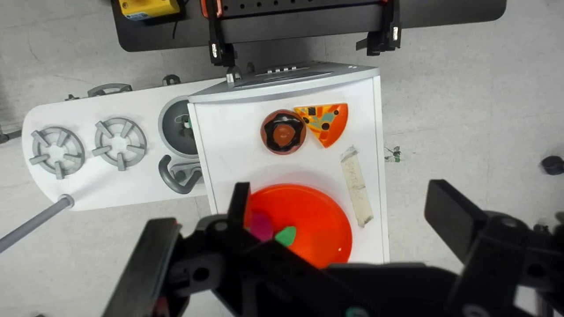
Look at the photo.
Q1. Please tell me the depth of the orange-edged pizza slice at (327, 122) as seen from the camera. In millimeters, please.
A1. 421 millimeters

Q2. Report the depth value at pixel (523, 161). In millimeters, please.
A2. 1259 millimeters

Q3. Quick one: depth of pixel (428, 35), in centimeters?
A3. 113.4 centimeters

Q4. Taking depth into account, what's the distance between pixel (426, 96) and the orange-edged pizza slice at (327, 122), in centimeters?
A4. 92.2 centimeters

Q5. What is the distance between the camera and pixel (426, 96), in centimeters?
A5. 119.0 centimeters

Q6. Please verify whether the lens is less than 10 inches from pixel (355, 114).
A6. Nope

